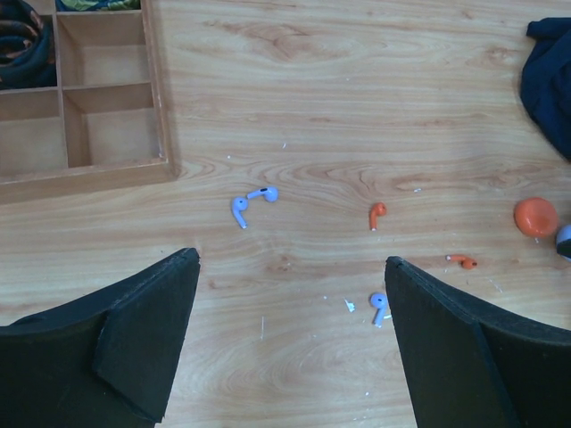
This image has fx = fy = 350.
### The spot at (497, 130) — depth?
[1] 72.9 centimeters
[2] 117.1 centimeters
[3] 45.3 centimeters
3

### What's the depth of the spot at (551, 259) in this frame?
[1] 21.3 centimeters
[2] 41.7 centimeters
2

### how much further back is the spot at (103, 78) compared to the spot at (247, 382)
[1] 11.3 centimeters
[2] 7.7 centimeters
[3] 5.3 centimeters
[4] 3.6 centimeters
3

